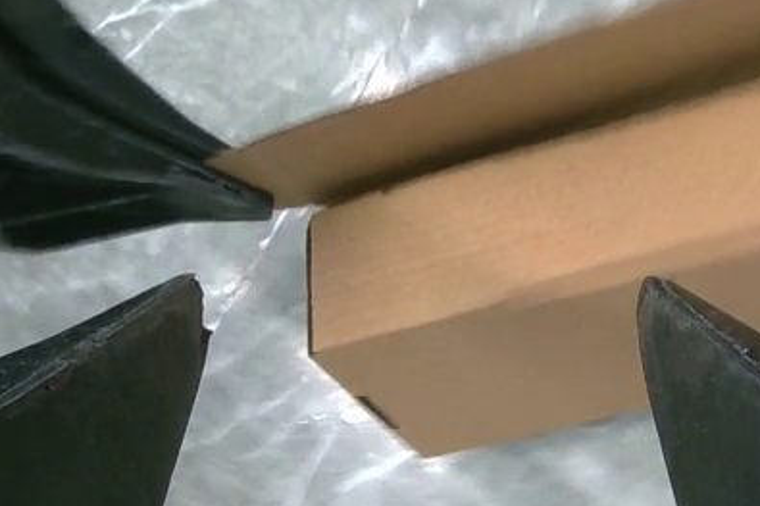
From the fingertips, the distance to the cardboard box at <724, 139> comes to 10.5 centimeters.
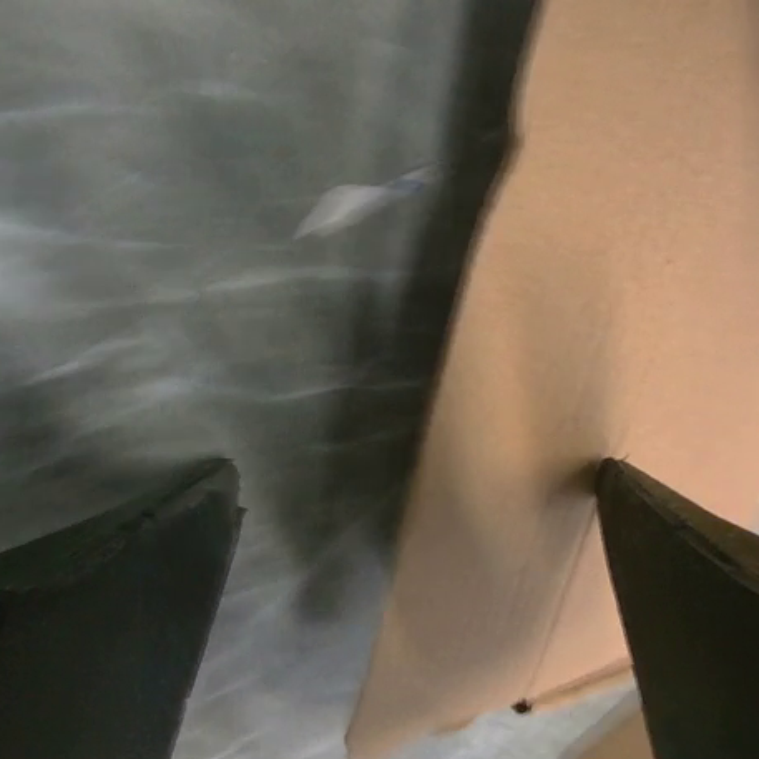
From the fingertips, the distance to the cardboard box at <691, 216> comes to 8.2 centimeters.
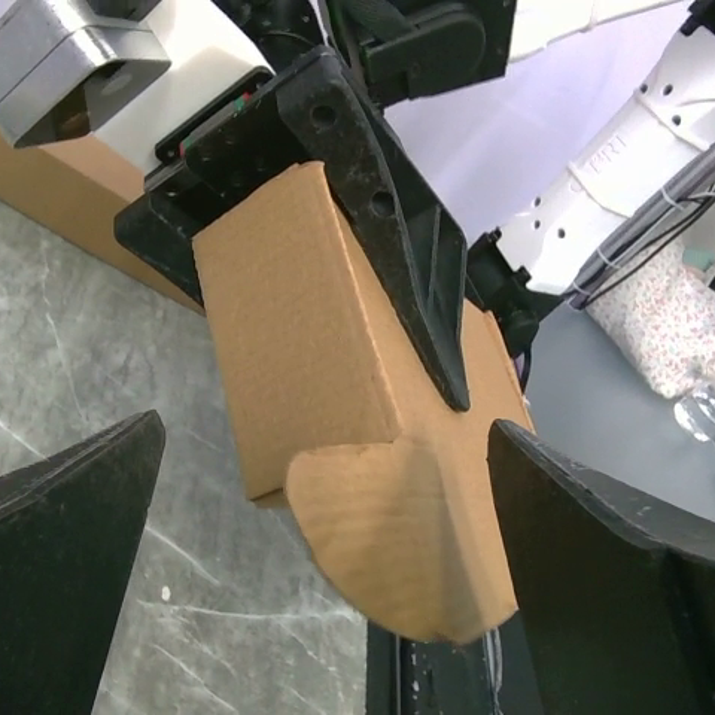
From the fingertips, the distance to the cardboard box at <70, 186> comes to 37.9 centimeters.
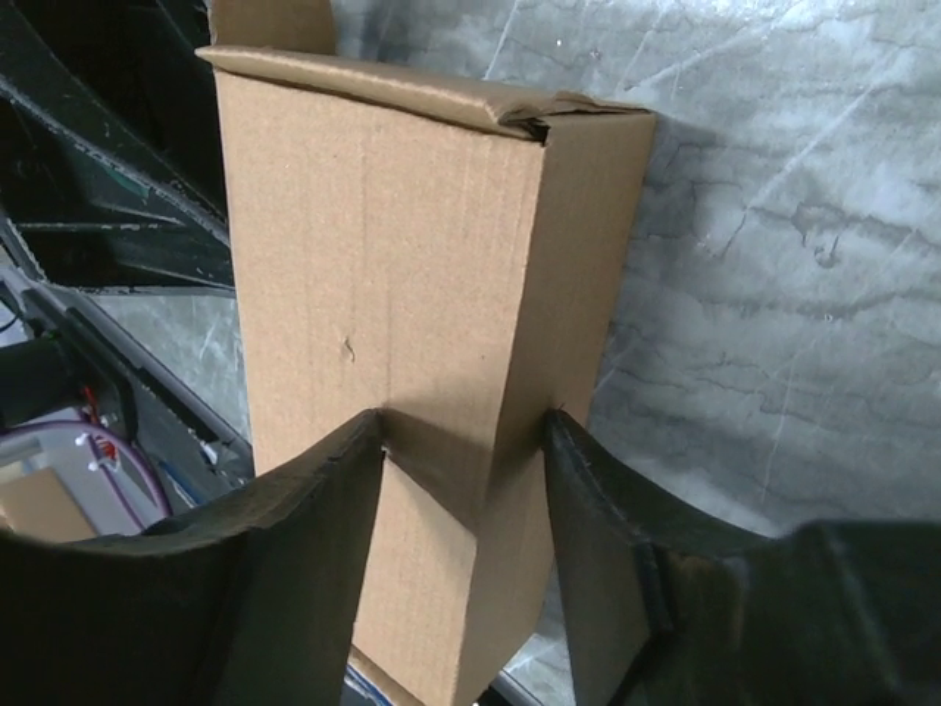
From the fingertips, the distance to the cardboard box at <430, 224> comes to 5.7 centimeters.
